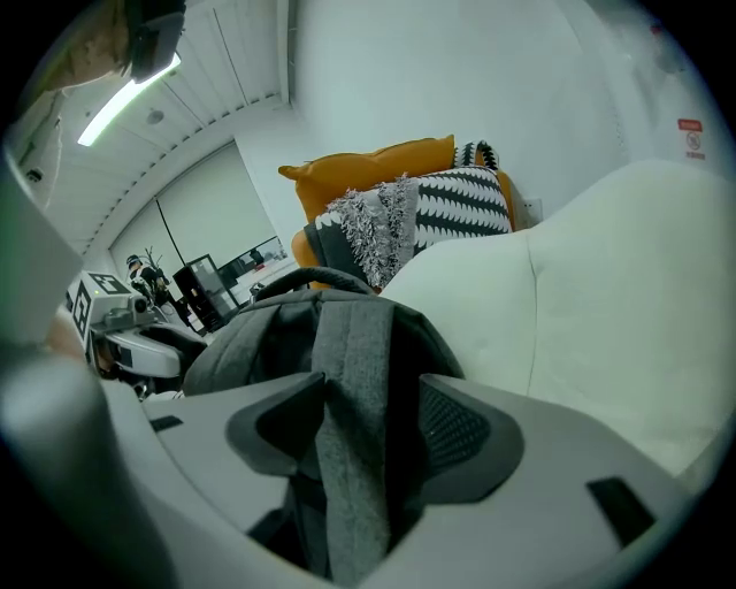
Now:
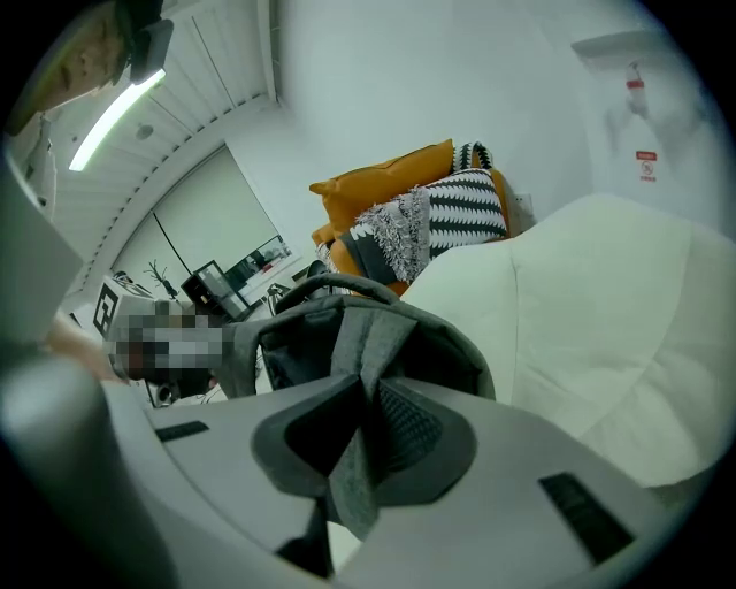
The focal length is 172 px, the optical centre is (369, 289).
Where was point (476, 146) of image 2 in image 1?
[481, 145]
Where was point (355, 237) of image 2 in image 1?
[319, 226]
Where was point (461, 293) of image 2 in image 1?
[446, 307]
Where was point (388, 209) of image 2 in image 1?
[363, 196]
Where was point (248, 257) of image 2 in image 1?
[245, 255]
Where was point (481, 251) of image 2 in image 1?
[484, 243]
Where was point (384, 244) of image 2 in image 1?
[353, 236]
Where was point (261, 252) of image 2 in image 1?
[261, 252]
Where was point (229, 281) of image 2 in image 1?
[222, 277]
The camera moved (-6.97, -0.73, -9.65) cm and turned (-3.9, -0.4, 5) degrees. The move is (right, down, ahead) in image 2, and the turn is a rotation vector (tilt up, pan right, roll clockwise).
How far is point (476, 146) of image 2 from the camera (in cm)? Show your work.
In image 1: (481, 145)
Lens distortion: too large to triangulate
Estimated depth ≈ 48.6 cm
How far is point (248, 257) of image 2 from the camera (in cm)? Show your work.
In image 1: (245, 255)
Lens distortion: too large to triangulate
Estimated depth ≈ 254.8 cm
